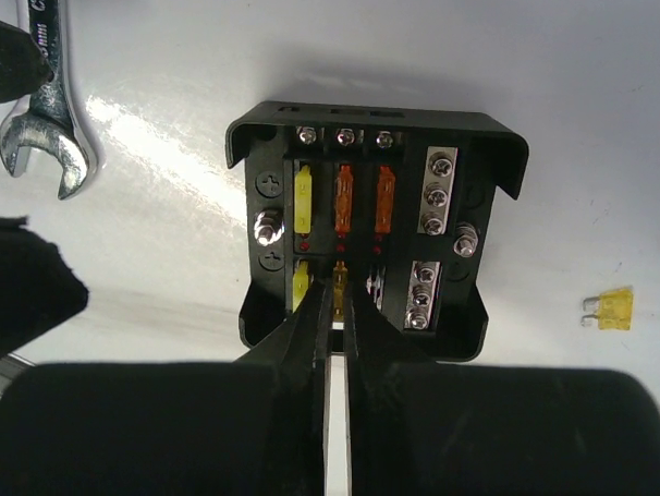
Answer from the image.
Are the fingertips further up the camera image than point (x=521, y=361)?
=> yes
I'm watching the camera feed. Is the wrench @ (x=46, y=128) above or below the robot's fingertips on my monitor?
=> above
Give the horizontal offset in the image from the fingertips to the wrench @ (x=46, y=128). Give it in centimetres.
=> left by 10 cm
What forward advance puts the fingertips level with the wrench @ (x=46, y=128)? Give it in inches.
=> approximately 2 in
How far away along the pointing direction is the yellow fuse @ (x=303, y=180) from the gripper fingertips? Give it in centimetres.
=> approximately 2 cm
